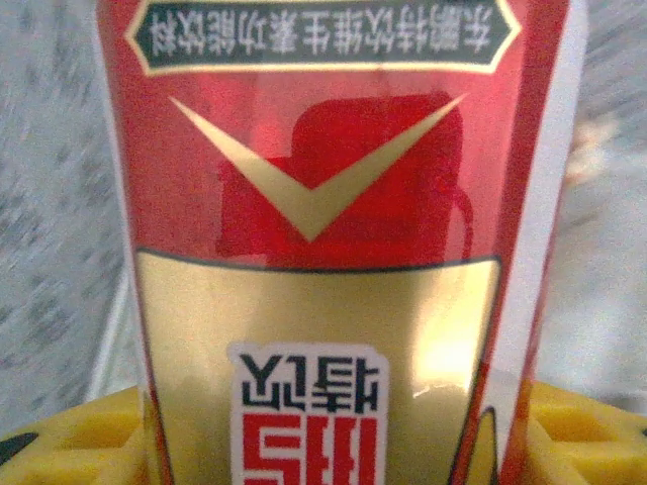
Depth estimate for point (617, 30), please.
28.4 cm
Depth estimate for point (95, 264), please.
34.4 cm
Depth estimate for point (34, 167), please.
26.3 cm
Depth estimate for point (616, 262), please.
35.3 cm
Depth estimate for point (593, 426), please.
6.7 cm
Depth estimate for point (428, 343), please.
5.3 cm
